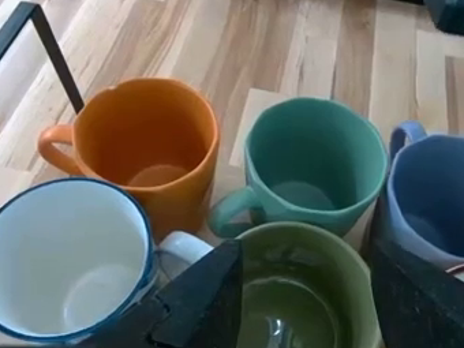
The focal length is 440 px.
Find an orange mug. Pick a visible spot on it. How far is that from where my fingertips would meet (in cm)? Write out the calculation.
Where the fingertips would meet: pixel (314, 261), depth ≈ 11.0 cm
Orange mug: pixel (141, 134), depth ≈ 31.0 cm
Ahead = object depth - fingertip depth = 31.0 - 11.0 = 20.0 cm
Right of the fingertips ≈ -10.3 cm
Down from the fingertips ≈ -5.4 cm
Straight-line distance = √(ahead² + right² + down²) = √(20.0² + (-10.3)² + (-5.4)²) = 23.1 cm
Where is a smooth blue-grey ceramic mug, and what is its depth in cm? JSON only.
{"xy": [456, 202], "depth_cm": 31.4}
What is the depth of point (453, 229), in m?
0.324
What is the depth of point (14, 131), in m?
0.429
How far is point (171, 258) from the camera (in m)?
0.253
